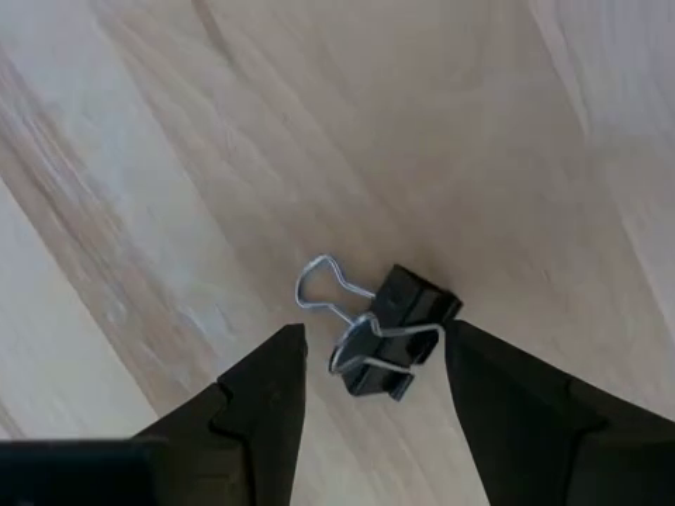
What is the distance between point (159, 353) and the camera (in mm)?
129

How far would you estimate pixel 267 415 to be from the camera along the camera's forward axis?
67 mm

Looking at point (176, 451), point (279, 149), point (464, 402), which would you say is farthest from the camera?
point (279, 149)

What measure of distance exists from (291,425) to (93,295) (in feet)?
0.25

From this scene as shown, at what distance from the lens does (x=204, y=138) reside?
116 mm

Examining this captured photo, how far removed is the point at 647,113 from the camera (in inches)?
4.26

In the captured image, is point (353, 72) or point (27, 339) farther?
point (27, 339)

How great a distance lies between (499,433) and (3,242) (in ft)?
0.44

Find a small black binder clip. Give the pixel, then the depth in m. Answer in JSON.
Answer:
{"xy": [395, 338], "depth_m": 0.118}

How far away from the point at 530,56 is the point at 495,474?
91 millimetres

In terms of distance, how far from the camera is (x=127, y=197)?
0.394 ft

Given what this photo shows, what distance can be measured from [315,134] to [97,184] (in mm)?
60

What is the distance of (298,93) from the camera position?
11.2 centimetres

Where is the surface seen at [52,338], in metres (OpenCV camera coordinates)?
(-0.083, 0.025, 0.130)

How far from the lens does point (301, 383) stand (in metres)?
0.09

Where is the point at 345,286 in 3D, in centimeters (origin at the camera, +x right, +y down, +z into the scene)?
(0.2, 0.9, 12.0)

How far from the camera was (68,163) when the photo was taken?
119mm

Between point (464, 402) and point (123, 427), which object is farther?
point (123, 427)
